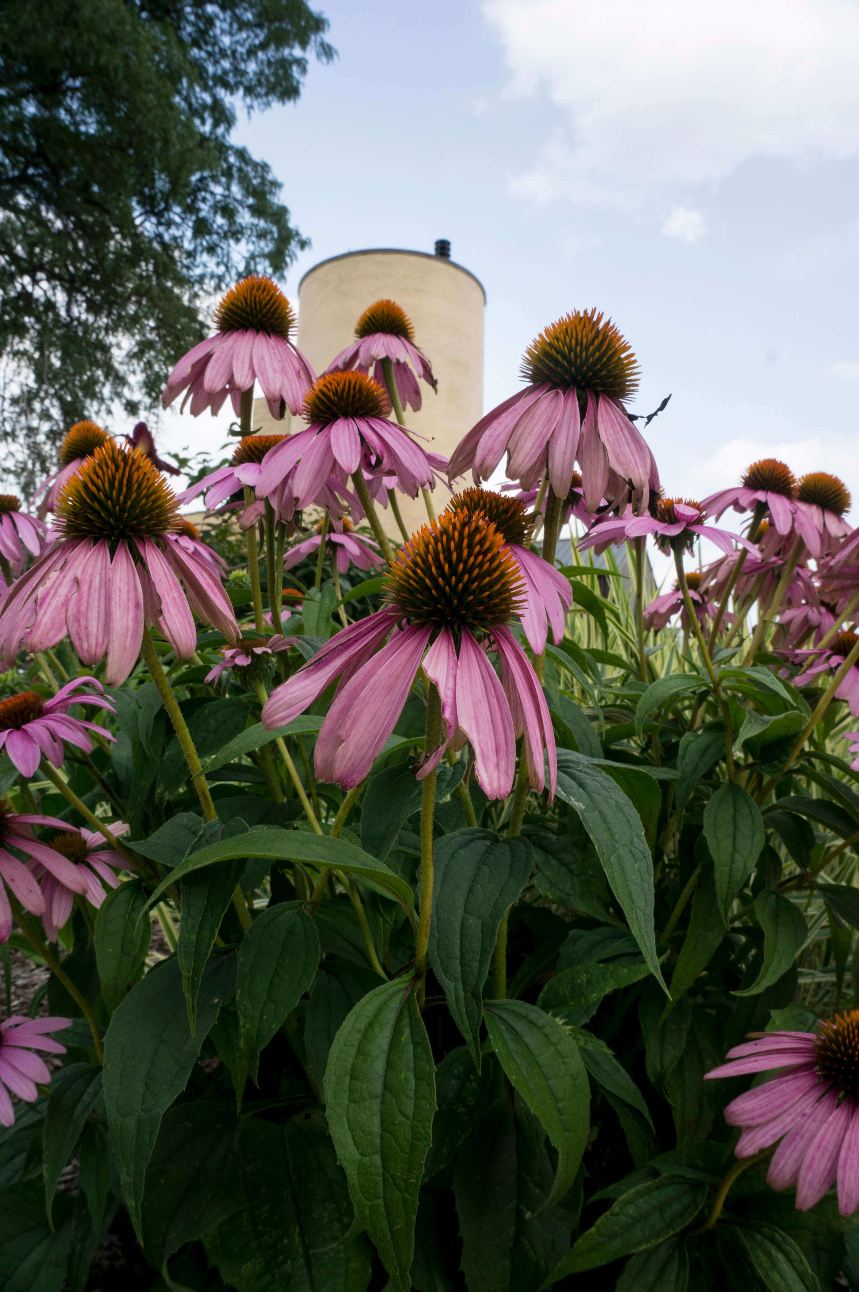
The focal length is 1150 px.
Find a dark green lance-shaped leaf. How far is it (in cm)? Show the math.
Location: (153, 1061)
Edge pixels: (135, 1226), (174, 958)
Apparent size = sqrt((174 - 135)^2 + (1226 - 958)^2) = 271 px
Actual size: about 8.5 cm
Distance from the camera = focal length * actual size / apparent size = 1150 * 8.5 / 271 = 36.1 cm
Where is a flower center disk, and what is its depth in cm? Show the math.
Location: (455, 574)
Edge pixels: (388, 573), (520, 576)
Apparent size = sqrt((520 - 388)^2 + (576 - 573)^2) = 132 px
Actual size: about 3.9 cm
Distance from the camera = focal length * actual size / apparent size = 1150 * 3.9 / 132 = 34.0 cm
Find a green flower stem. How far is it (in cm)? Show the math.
Location: (427, 835)
Edge pixels: (422, 1008), (435, 685)
Apparent size = sqrt((435 - 422)^2 + (1008 - 685)^2) = 323 px
Actual size: about 9.2 cm
Distance from the camera = focal length * actual size / apparent size = 1150 * 9.2 / 323 = 32.8 cm
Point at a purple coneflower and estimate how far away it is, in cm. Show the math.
Location: (452, 654)
Edge pixels: (328, 781), (516, 566)
Apparent size = sqrt((516 - 328)^2 + (781 - 566)^2) = 286 px
Actual size: about 8.2 cm
Distance from the camera = focal length * actual size / apparent size = 1150 * 8.2 / 286 = 33.0 cm
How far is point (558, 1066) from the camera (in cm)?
35.5
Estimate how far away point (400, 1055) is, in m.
0.331
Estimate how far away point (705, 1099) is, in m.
0.469
